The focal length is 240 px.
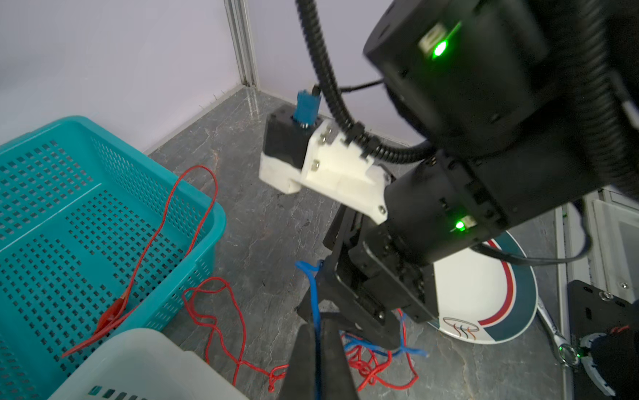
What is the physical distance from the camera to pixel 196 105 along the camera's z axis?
0.58 metres

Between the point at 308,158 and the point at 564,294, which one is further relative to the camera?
the point at 564,294

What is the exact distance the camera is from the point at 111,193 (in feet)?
1.35

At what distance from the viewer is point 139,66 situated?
45.0 cm

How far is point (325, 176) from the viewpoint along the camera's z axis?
0.528 ft

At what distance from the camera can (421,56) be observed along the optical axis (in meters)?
0.09

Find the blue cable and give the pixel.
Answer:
(314, 286)

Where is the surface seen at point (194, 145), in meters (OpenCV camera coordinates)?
(-0.259, -0.106, 0.499)

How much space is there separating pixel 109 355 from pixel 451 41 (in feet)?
0.95

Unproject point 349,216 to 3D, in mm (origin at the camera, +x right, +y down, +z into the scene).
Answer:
(21, 11, 169)

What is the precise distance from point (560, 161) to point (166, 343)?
0.896 ft

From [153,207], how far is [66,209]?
0.514 ft

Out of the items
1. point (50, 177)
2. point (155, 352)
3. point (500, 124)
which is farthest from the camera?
point (50, 177)

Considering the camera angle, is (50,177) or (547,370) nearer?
(547,370)

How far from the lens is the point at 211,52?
22.48 inches

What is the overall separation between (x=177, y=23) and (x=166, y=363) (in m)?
0.56

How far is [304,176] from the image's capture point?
0.514 feet

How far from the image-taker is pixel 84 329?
11.52 inches
